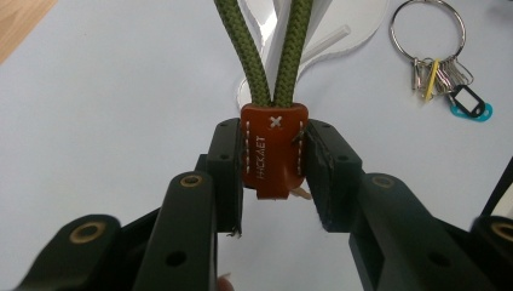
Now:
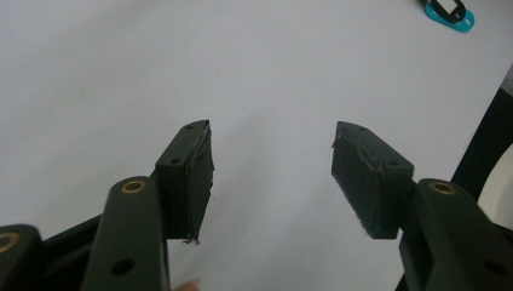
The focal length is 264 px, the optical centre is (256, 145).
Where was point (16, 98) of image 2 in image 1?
hidden
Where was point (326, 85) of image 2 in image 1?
hidden
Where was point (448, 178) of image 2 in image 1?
hidden
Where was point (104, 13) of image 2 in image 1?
hidden
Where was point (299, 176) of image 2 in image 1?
hidden
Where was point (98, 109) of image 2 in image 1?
[249, 256]
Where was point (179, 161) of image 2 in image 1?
on the gripper
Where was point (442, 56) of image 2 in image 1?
[463, 149]
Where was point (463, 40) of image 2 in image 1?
[480, 127]
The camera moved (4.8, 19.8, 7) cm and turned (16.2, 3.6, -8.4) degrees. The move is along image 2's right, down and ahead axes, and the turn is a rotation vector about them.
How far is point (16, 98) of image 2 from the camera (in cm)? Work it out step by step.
Match in image 1: hidden, so can't triangulate
Depth ≈ 14.6 cm
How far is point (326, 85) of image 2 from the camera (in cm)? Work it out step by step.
Match in image 1: hidden, so can't triangulate
Depth ≈ 19.0 cm
